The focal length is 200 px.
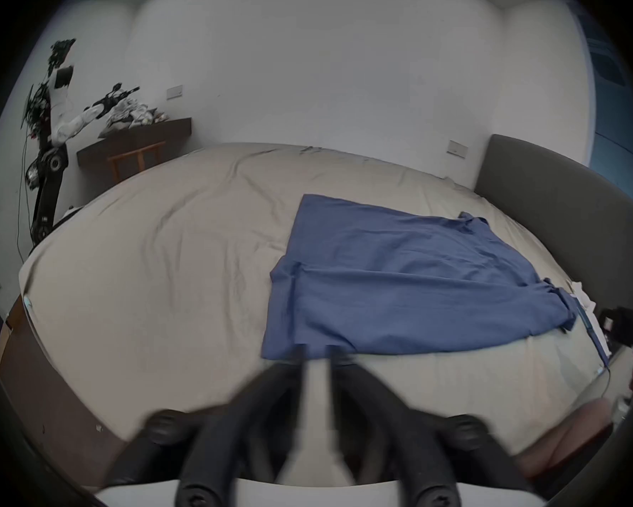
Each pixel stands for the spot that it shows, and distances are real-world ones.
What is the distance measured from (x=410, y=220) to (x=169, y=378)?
1.830 feet

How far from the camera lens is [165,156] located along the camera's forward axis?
4.212 feet

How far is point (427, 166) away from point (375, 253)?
1.30 meters

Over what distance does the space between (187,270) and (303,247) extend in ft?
0.61

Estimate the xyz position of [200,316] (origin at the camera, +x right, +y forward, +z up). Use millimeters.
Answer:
(-137, 207, -74)

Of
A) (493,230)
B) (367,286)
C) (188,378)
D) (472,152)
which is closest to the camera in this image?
(188,378)

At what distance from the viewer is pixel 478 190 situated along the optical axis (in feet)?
3.84

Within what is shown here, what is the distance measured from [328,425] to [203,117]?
5.821ft

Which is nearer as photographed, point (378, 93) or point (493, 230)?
point (493, 230)

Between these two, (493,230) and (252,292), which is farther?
(493,230)

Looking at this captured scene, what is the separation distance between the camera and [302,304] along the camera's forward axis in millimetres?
238

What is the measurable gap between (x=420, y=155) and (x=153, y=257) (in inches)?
60.54

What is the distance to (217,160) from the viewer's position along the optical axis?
31.07 inches

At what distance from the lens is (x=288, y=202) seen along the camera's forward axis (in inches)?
18.51

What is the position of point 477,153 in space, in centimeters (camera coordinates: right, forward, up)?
(121.1, 109.1, 76.4)

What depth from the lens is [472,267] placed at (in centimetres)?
34.6

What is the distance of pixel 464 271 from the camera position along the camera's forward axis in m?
0.33

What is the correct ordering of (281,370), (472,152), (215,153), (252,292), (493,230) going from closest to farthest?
(281,370) < (252,292) < (493,230) < (215,153) < (472,152)

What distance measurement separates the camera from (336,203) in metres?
0.50

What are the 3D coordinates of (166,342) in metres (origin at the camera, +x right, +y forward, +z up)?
(-0.167, 0.171, -0.098)

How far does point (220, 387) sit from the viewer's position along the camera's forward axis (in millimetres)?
148

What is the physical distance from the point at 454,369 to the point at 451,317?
82mm

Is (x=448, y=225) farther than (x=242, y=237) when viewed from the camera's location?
Yes
